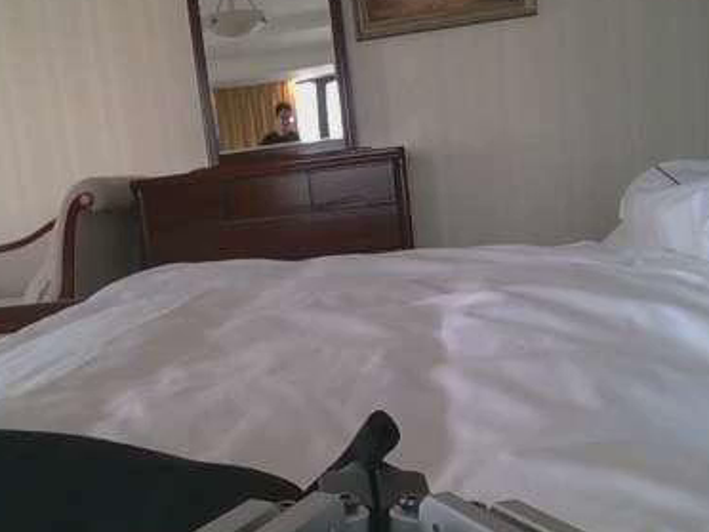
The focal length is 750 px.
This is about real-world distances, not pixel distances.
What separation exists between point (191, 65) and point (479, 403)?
10.809ft

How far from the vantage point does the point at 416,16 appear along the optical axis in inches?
134.50

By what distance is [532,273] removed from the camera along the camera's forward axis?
40.07 inches

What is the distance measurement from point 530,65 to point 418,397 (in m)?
3.076

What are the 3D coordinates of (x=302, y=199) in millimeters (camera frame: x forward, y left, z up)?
(3109, 217, 272)

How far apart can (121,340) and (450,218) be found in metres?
2.778

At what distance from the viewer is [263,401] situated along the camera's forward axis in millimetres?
588

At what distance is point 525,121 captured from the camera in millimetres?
3435

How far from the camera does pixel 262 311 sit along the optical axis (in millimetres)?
1003

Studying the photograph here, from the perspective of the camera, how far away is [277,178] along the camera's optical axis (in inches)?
122.50

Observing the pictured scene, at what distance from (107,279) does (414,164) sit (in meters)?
1.474

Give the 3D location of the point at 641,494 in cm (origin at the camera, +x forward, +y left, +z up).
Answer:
(38.5, -14.9, -12.0)

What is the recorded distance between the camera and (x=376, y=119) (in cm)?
350.4

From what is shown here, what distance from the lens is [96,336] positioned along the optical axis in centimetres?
91.0

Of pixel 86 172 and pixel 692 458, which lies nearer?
pixel 692 458

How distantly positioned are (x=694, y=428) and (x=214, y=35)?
10.988ft

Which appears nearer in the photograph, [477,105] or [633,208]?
[633,208]

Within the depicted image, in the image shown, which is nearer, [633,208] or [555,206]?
[633,208]

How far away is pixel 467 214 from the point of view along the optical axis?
11.529ft

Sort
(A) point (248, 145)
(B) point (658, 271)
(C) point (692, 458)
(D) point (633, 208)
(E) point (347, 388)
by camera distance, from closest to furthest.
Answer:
(C) point (692, 458) → (E) point (347, 388) → (B) point (658, 271) → (D) point (633, 208) → (A) point (248, 145)

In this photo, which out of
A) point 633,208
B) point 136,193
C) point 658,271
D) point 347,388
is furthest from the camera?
point 136,193

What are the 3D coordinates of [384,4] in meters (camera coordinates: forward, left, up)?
(3.425, -0.131, 1.167)

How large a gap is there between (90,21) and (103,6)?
0.319 ft
